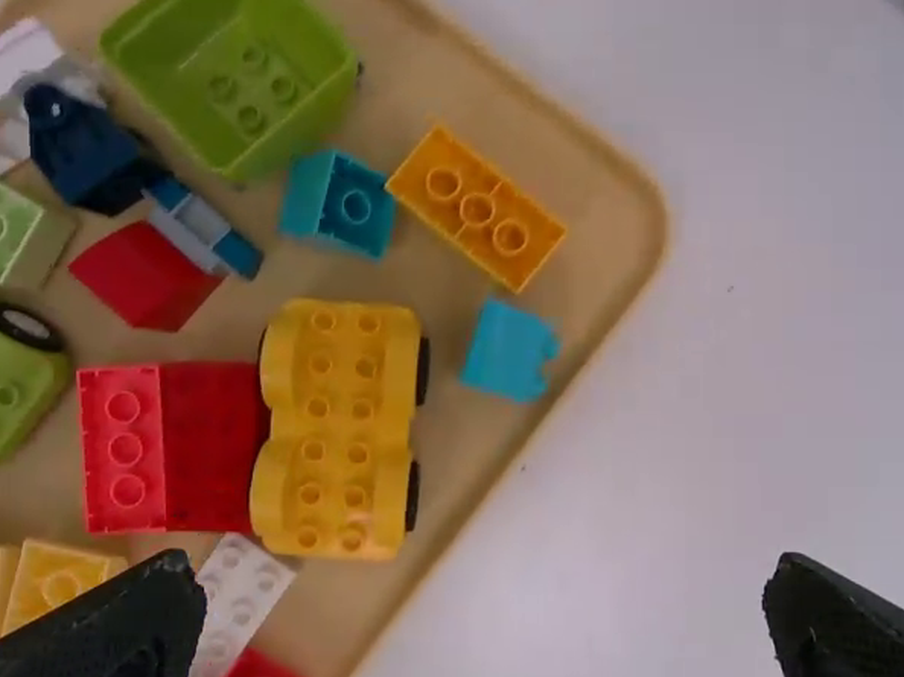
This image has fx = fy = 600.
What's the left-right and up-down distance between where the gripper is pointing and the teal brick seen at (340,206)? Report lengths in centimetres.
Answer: 5.2 cm left / 3.1 cm up
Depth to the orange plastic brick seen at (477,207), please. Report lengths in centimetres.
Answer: approx. 22.6 cm
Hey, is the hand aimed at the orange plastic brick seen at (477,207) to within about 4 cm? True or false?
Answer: true
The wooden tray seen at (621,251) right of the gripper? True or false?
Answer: true
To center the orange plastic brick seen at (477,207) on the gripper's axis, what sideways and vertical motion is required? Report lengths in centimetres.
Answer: 0.1 cm left / 2.9 cm up
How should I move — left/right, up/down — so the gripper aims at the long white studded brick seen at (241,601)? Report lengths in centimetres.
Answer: 9.5 cm left / 11.3 cm down
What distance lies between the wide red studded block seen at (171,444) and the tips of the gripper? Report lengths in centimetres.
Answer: approx. 17.3 cm
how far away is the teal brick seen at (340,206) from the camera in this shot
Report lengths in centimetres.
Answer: approx. 22.0 cm
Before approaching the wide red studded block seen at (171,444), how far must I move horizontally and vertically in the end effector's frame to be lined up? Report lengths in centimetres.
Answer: 11.6 cm left / 5.0 cm down
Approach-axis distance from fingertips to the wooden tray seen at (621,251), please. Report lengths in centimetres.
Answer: approx. 17.4 cm
